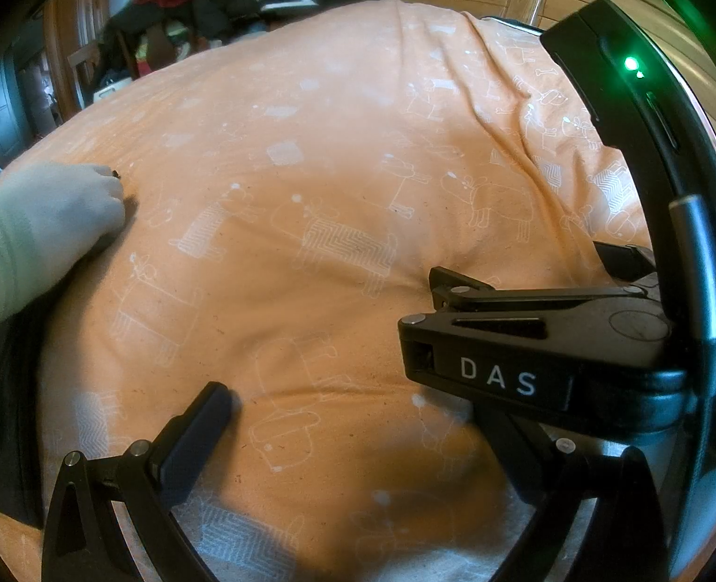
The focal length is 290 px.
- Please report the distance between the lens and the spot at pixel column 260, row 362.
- around 10.6 cm
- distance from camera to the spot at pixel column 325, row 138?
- around 19.0 cm
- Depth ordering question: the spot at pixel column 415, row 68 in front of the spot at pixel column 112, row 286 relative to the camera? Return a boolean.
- false
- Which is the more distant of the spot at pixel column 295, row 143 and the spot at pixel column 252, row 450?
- the spot at pixel column 295, row 143
